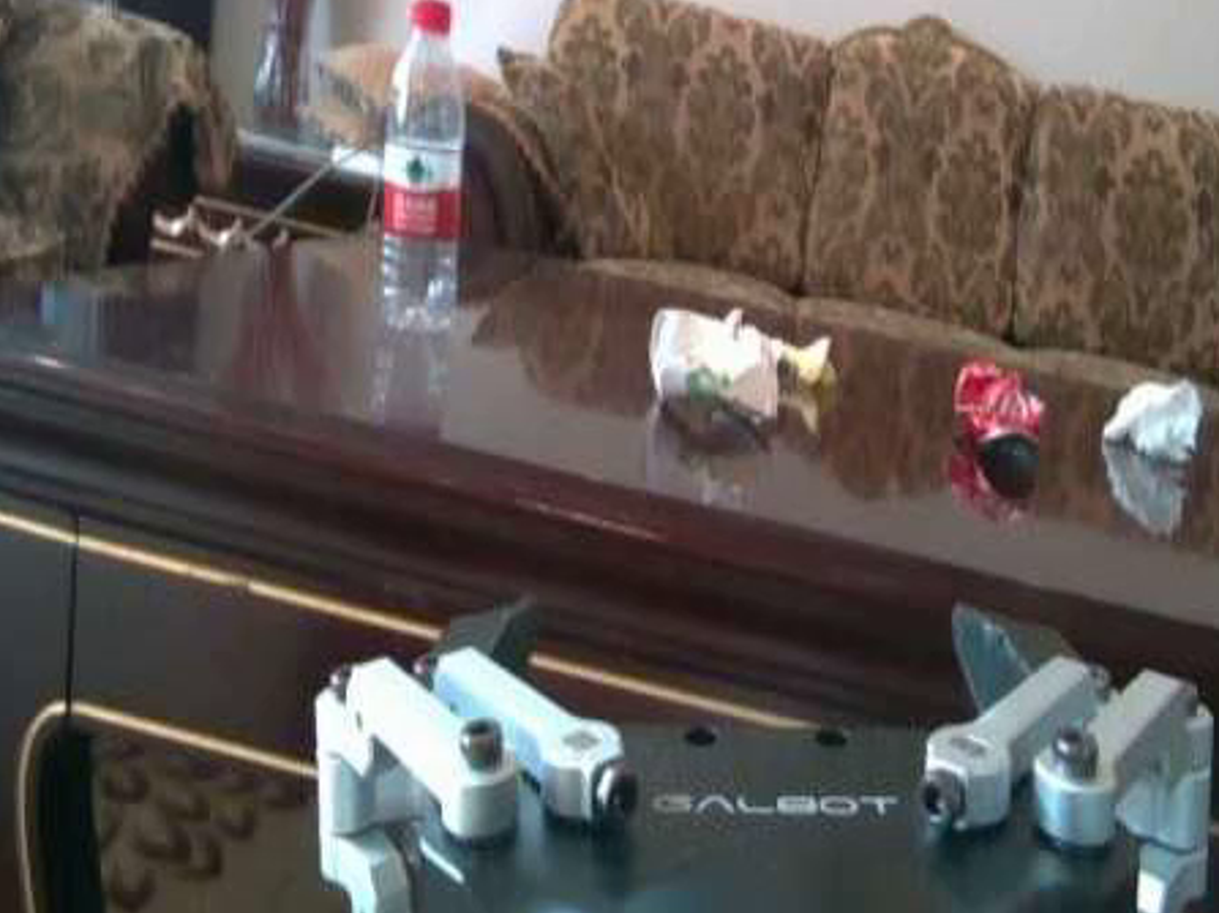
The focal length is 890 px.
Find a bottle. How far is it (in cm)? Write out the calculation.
Pixel: (426, 121)
Edge pixels: (385, 161), (459, 164)
Apparent size = sqrt((459 - 385)^2 + (164 - 161)^2) = 74 px
True size ≈ 6.0 cm
Distance = focal length * true size / apparent size = 890 * 6.0 / 74 = 72.2 cm
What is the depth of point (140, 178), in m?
1.282
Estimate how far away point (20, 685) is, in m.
0.616
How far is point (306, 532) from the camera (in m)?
0.572
